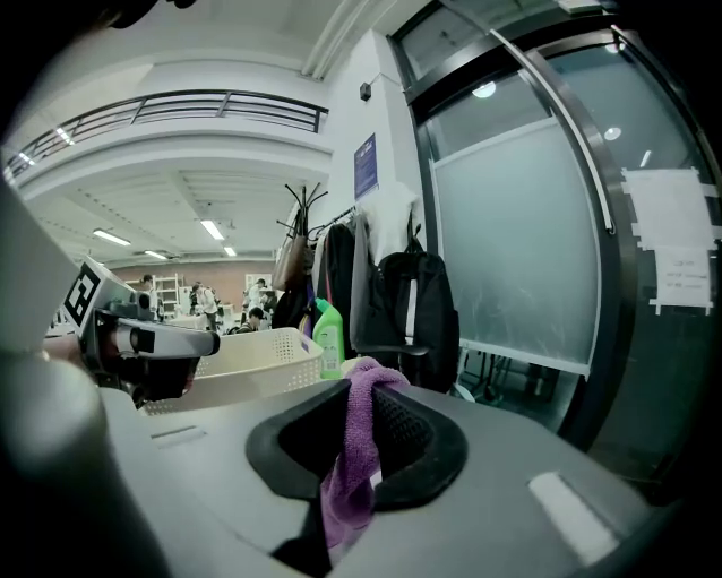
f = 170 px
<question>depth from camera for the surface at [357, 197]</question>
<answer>Close to 125 cm.</answer>
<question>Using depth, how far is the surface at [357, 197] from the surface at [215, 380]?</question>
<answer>About 137 cm.</answer>
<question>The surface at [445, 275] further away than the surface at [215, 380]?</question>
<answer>Yes.</answer>
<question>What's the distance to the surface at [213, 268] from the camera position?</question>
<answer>Estimated at 392 cm.</answer>
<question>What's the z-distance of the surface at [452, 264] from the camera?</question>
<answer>103 cm from the camera.</answer>
